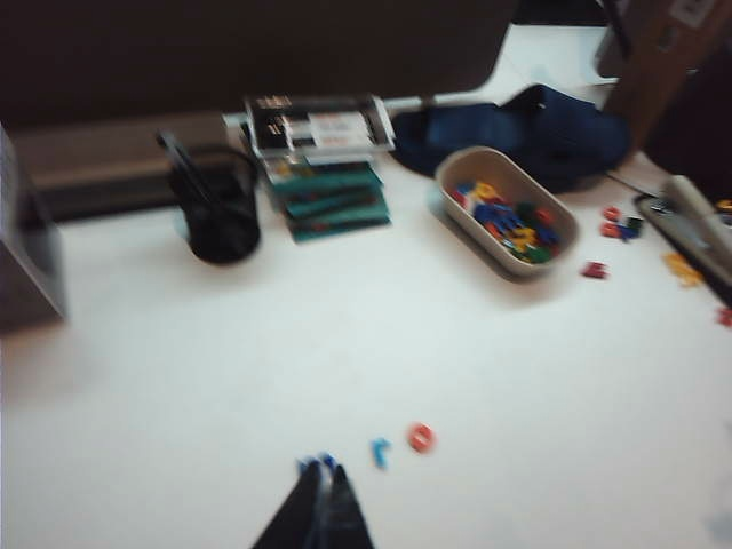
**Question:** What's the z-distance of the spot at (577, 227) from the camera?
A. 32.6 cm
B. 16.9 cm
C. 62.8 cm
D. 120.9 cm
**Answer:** C

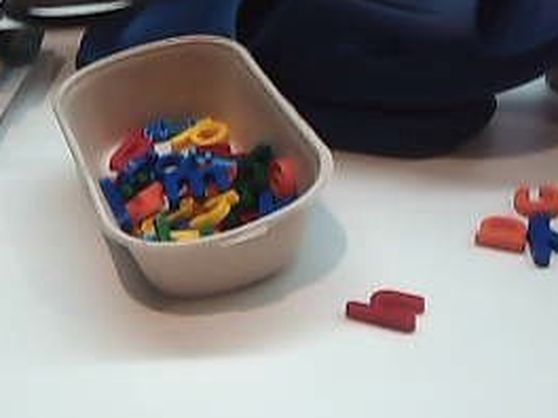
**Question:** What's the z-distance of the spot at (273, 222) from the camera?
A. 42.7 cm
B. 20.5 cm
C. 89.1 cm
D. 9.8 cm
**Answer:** A

